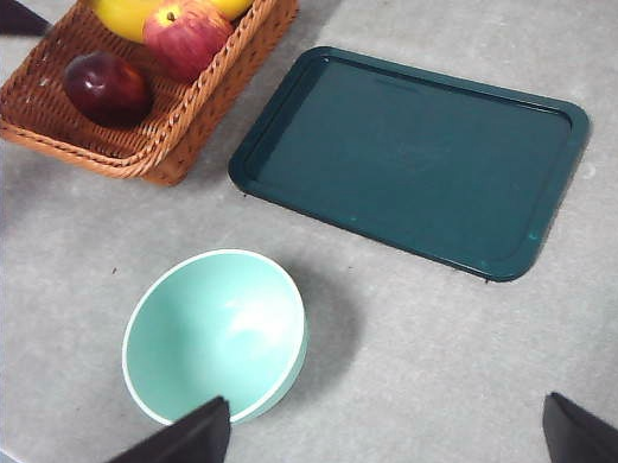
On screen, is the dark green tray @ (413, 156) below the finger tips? no
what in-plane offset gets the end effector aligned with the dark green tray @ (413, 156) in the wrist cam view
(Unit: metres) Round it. 0.02 m to the right, then 0.01 m up
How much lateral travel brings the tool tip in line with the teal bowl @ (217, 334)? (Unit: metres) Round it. 0.13 m to the left
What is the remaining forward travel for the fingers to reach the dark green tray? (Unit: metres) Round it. 0.34 m
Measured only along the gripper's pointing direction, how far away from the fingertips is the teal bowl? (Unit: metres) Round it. 0.25 m
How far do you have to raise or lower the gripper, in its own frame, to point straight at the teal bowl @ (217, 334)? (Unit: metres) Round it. 0.11 m down
